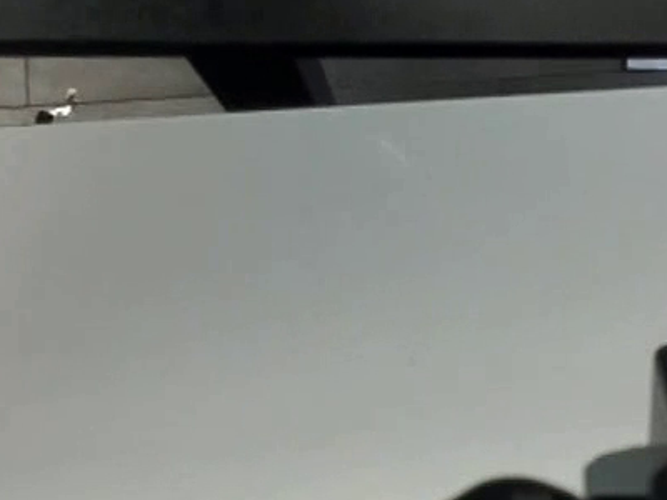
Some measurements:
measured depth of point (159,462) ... 0.320 m
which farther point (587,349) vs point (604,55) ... Point (604,55)
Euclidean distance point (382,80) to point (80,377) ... 0.139 m
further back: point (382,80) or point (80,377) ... Point (382,80)
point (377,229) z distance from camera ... 0.322 m
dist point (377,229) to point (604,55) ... 0.102 m
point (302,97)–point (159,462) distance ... 0.130 m
